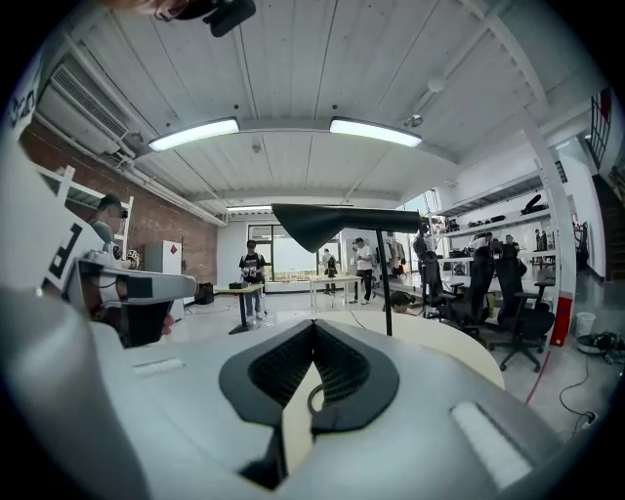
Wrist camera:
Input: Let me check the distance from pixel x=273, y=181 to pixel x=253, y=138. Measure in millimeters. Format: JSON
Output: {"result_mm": 1045}
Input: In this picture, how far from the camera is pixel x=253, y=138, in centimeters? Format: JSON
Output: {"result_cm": 145}
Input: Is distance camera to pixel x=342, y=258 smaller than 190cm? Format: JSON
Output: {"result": false}
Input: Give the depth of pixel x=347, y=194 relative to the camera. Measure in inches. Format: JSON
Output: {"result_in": 111}
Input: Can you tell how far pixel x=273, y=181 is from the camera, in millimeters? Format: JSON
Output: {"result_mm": 2490}
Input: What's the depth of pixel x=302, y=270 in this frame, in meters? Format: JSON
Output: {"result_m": 3.87}
